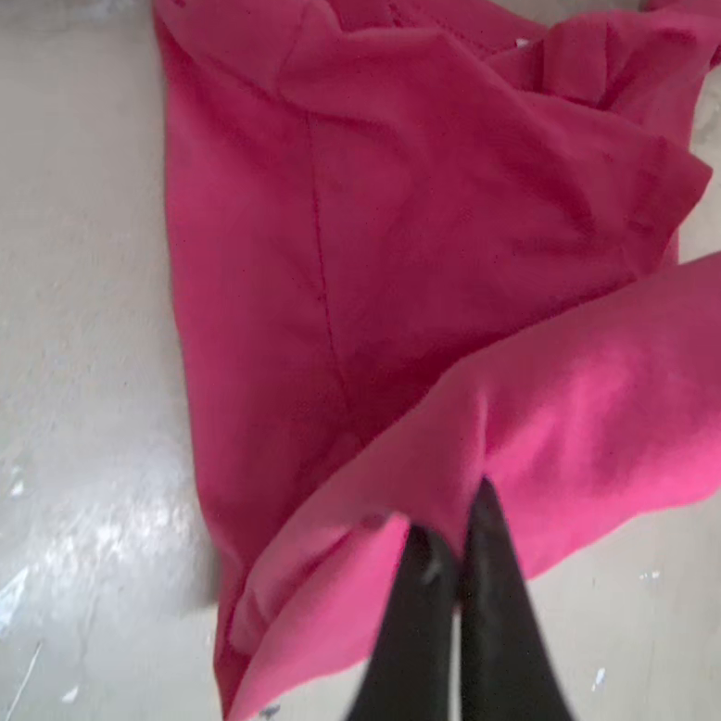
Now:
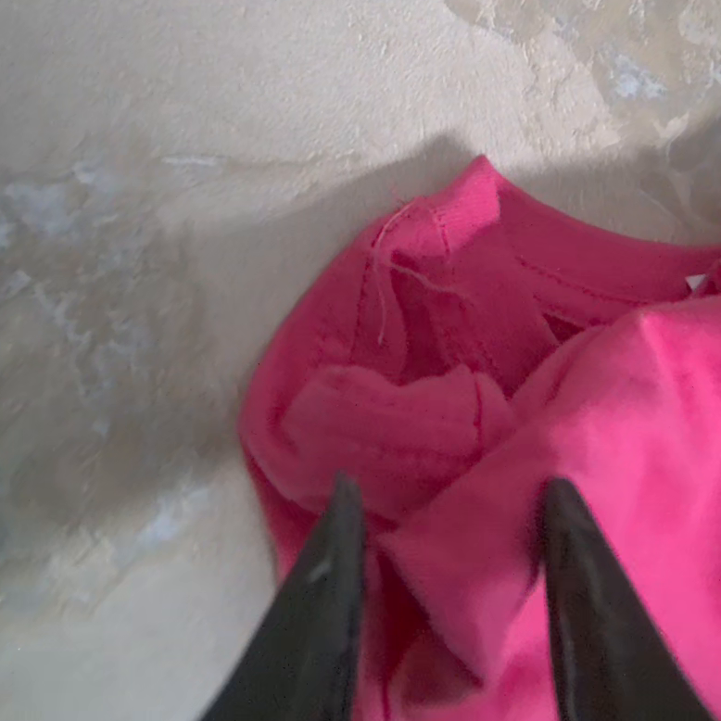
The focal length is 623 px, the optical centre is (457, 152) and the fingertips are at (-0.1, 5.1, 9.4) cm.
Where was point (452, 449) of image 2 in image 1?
[282, 21]
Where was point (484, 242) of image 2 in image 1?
out of view
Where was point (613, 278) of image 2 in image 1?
[452, 13]
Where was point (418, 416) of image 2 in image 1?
out of view
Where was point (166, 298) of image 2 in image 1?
out of view
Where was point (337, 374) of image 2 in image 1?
out of view
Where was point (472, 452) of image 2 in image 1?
[294, 27]
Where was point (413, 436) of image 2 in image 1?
[258, 5]
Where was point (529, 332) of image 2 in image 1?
[375, 14]
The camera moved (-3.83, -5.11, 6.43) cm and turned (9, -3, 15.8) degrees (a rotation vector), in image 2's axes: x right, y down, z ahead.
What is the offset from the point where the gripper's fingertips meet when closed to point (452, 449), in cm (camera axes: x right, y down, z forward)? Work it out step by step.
Match in image 1: (282, 21)
Lens distortion: small, but non-square pixels can throw off triangulation
Depth ≈ 11.5 cm
Right of the camera ≈ -0.1 cm
Down from the camera ≈ 5.1 cm
Offset = (right, down, depth) - fingertips = (-0.1, 5.1, 11.5) - (-0.1, 5.1, 9.4) = (0.0, 0.0, 2.1) cm
Would closing now pinch that exact spot? no
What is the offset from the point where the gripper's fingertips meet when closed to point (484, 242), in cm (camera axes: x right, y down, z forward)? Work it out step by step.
Match in image 1: out of view, so can't triangulate
Depth ≈ 16.0 cm
Right of the camera = (x - centre x) · depth / focal length = (484 - 457) · 16.0 / 623 = 0.7 cm
Down from the camera = (y - centre y) · depth / focal length = (242 - 152) · 16.0 / 623 = 2.3 cm
Offset = (right, down, depth) - fingertips = (0.7, 2.3, 16.0) - (-0.1, 5.1, 9.4) = (0.8, -2.8, 6.6) cm
Would closing now pinch that exact spot? no
